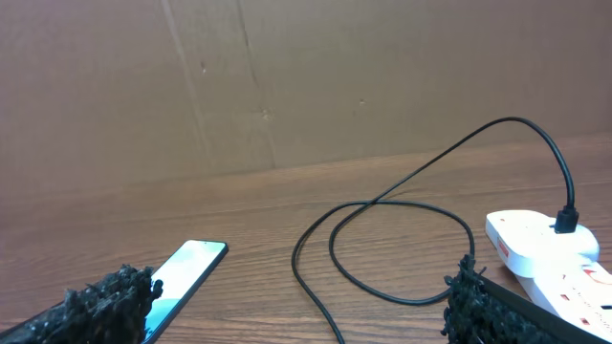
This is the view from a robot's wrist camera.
| lateral correction for the white adapter near (551, 258) | 21.1 centimetres to the right. |
| tool tip to the white adapter near (551, 258) along axis | 13.7 centimetres. |
